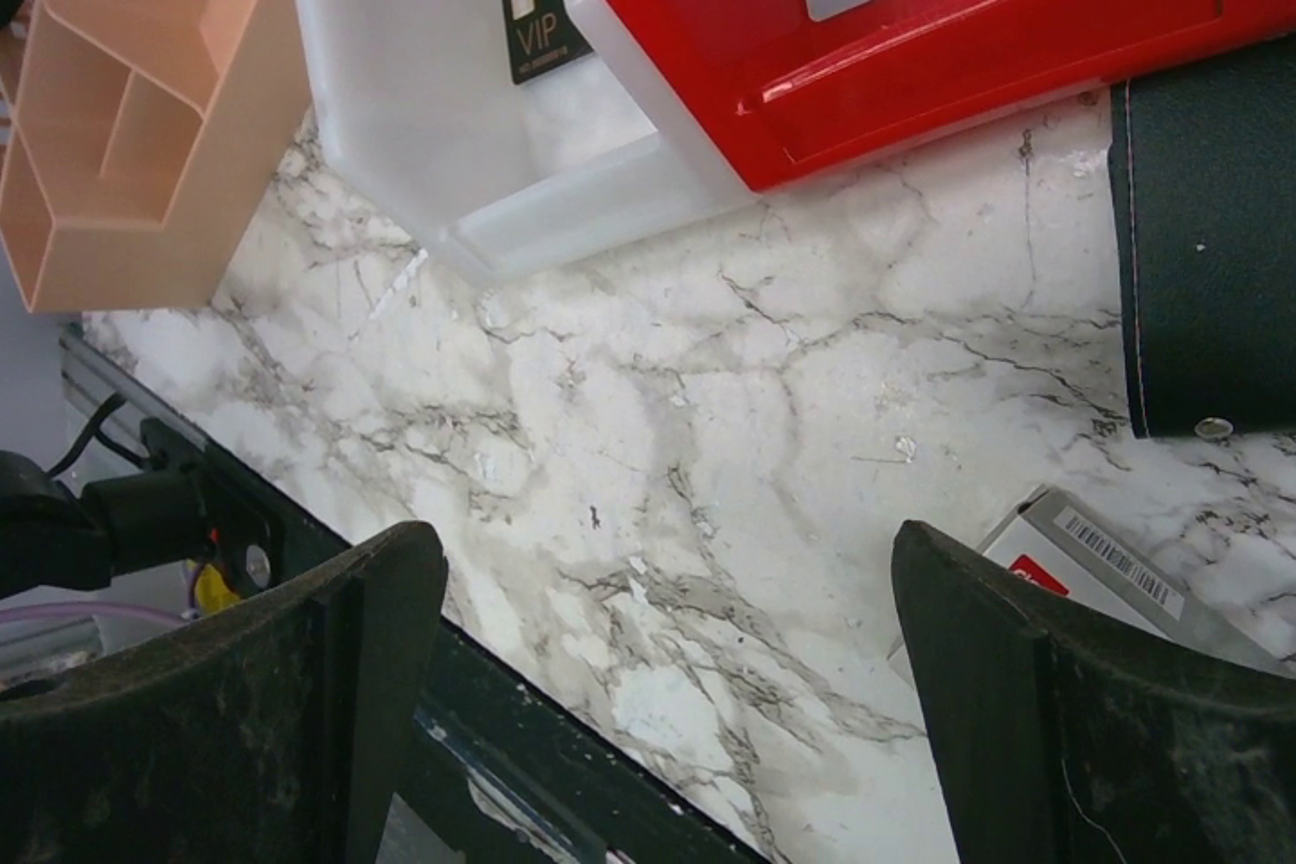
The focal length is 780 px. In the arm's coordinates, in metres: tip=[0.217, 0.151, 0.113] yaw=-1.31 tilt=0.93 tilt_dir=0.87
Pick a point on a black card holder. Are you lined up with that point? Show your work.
Black card holder: at (1278, 170)
Spot straight below the gripper: (885, 458)
Error right in the image: about 0.087 m
Error up in the image: about 0.068 m
Image right, in the arm's axes = (cos(yaw), sin(yaw)) = (cos(-1.31), sin(-1.31)) = (0.258, -0.966)
Image up, in the arm's axes = (-sin(yaw), cos(yaw)) = (0.966, 0.258)
Move = error right * image right + error up * image up = 0.087 * (0.258, -0.966) + 0.068 * (0.966, 0.258) = (0.088, -0.066) m
New position = tip + move = (0.217, 0.151) + (0.088, -0.066) = (0.305, 0.085) m
Length of the move = sqrt(0.088^2 + (-0.066)^2) = 0.110 m
Lined up (within 0.02 m)? 0.110 >= 0.02, so no
